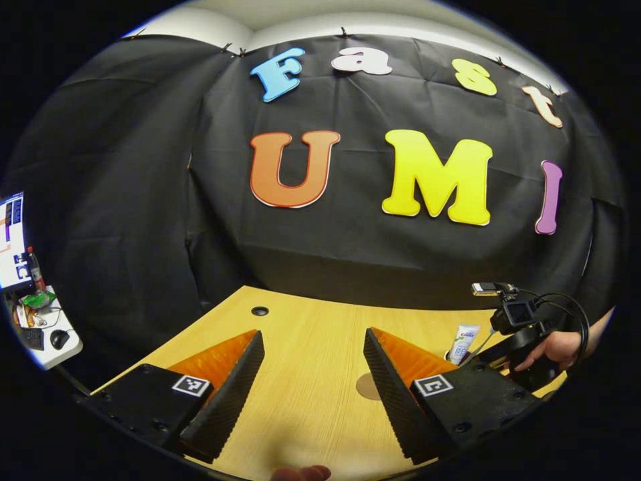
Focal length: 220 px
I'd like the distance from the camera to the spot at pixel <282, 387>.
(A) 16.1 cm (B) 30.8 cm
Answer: (B) 30.8 cm
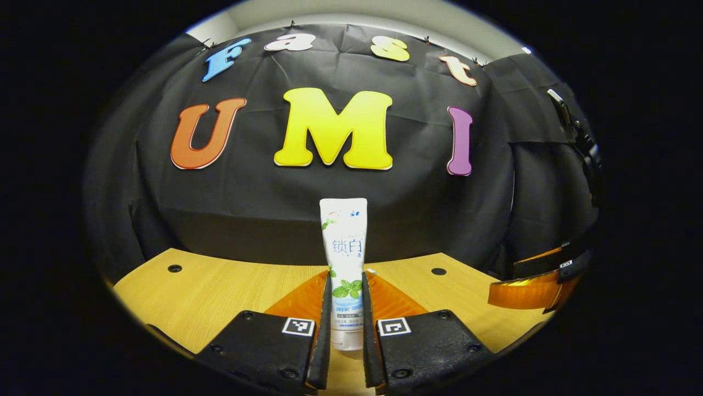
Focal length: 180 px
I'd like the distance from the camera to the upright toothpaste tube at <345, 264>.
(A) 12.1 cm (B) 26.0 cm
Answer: (A) 12.1 cm
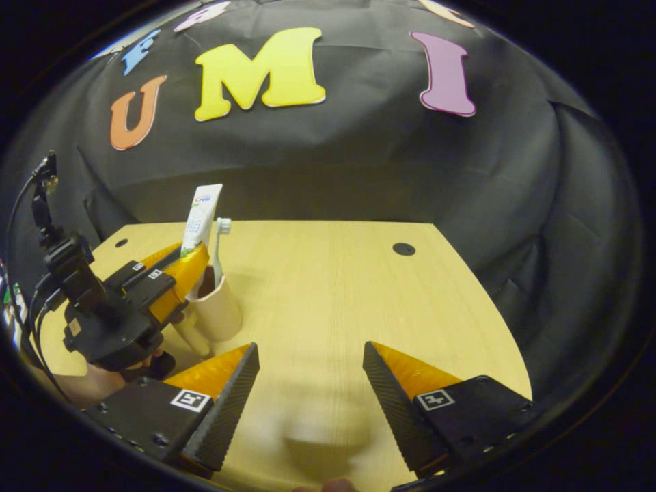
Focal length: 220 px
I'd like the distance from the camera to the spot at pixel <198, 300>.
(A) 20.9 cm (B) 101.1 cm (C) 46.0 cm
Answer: (A) 20.9 cm
